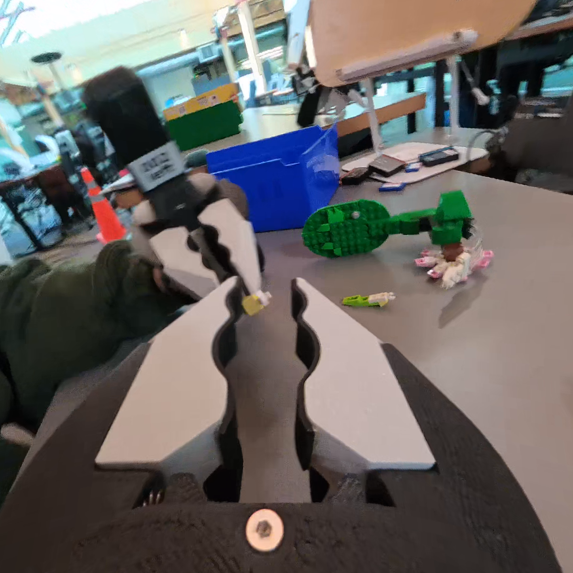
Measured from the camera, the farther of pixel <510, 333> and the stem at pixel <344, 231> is the stem at pixel <344, 231>.
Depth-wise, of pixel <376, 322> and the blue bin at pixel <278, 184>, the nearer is pixel <376, 322>.
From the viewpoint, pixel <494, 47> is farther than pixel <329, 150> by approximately 129cm.
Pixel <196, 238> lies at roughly 25cm from the camera.
